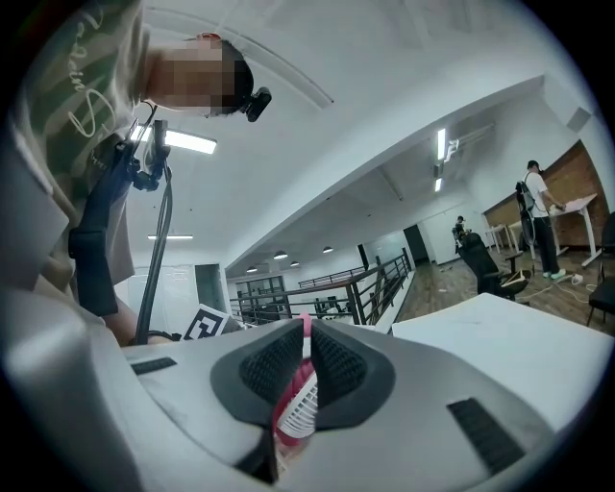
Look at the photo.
[request] How far away does the point at [420, 244] sit from the point where this was shot?
[reply] 5.04 m
[request] How far away does the point at [269, 112] sit from the point where this was shot?
[reply] 1.72 m
[request] How far away does the point at [206, 238] sit from the point where this was shot?
[reply] 4.41 m
[request] How far away does the point at [265, 238] sit from the point where this was shot?
[reply] 2.96 m
